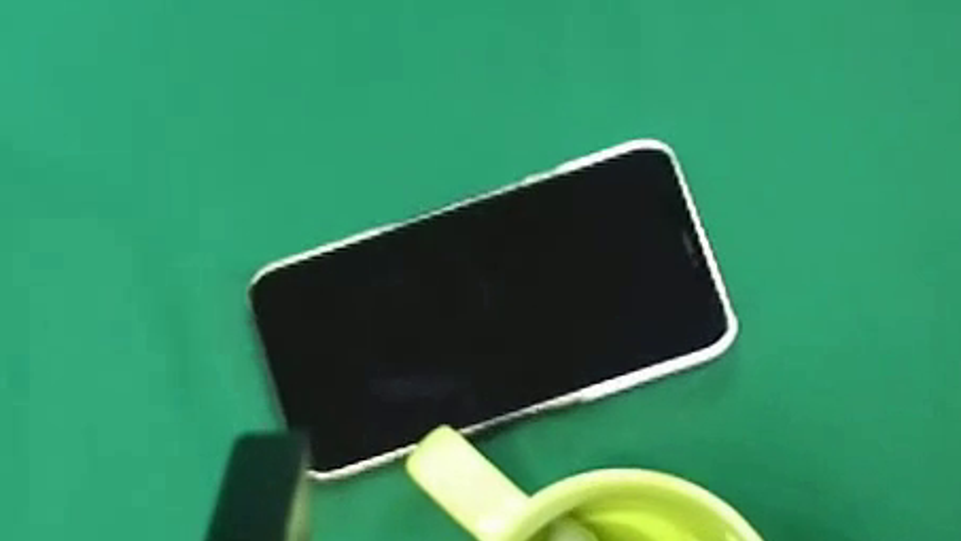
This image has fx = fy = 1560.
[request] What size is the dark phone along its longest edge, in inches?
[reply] 5.8 in
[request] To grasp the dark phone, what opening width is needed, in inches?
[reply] 2.8 in
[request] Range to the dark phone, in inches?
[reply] 19.7 in
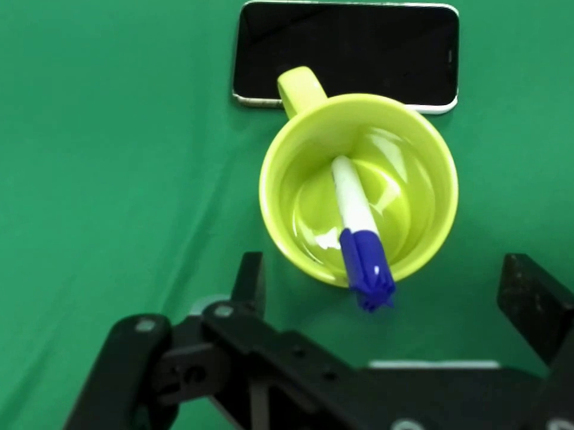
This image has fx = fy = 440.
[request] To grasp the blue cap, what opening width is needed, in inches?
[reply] 0.6 in
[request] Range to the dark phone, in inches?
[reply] 11.4 in
